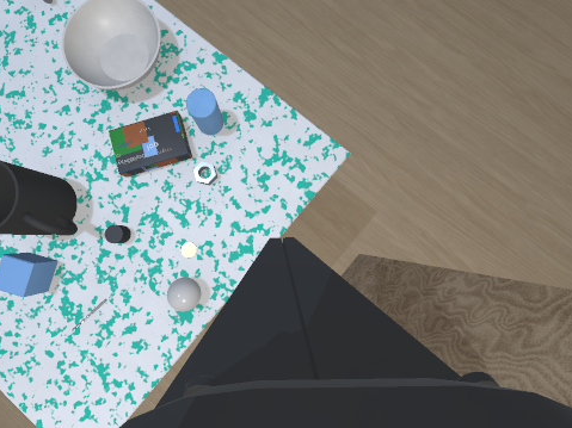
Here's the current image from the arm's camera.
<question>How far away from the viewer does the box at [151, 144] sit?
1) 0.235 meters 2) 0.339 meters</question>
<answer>2)</answer>
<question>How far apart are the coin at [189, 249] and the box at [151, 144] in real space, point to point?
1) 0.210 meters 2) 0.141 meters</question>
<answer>2)</answer>
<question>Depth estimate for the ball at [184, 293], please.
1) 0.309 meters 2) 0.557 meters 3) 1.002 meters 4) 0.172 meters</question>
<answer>1)</answer>
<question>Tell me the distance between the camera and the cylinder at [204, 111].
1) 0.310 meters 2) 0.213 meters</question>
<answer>1)</answer>
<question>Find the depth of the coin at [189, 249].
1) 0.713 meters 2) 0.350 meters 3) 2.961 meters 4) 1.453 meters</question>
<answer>2)</answer>
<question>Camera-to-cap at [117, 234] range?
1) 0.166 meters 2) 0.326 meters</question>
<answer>2)</answer>
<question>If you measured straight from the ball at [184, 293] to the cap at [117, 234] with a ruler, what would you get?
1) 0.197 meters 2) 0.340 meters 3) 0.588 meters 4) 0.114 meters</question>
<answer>4)</answer>
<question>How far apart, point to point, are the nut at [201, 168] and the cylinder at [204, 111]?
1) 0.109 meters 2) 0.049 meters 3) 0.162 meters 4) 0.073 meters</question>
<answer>4)</answer>
